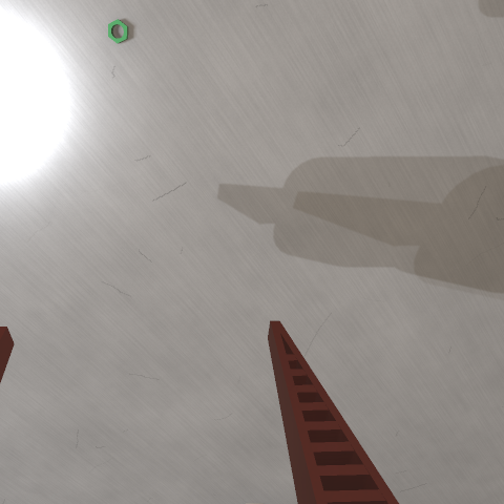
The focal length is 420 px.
Query: The nut at 111,27 — how far ahead of the fingertips along the approach axis? (Unit: centimeters)
Result: 14.2 cm
Query: How far forward along the approach axis does the spot at pixel 446,313 sit relative to the gripper's fingertips? (Unit: centimeters)
Result: 10.3 cm
Query: How far must the arm move sideways so the gripper is aligned with the nut at 111,27? (Unit: centimeters)
Result: left: 2.1 cm
Query: Is the arm lined up on the spot at pixel 160,286, give or take 3.9 cm? Reply YES or NO.
Result: NO
Query: sideways move needed to align with the spot at pixel 446,313? (Unit: centimeters)
Result: right: 19.5 cm
Query: What distance separates the spot at pixel 160,286 from the camera? (Unit: centimeters)
Result: 28.2 cm
